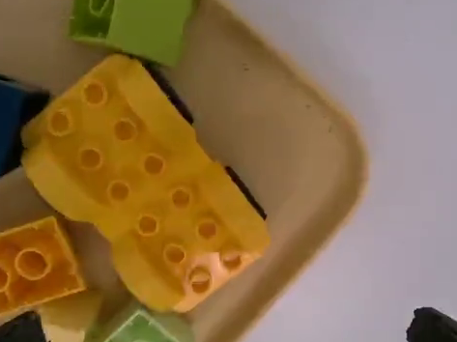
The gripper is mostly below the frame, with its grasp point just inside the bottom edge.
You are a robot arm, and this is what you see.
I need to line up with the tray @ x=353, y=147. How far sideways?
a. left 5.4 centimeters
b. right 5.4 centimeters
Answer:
b. right 5.4 centimeters
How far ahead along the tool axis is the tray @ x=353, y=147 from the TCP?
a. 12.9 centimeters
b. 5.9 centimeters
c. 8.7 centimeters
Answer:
c. 8.7 centimeters
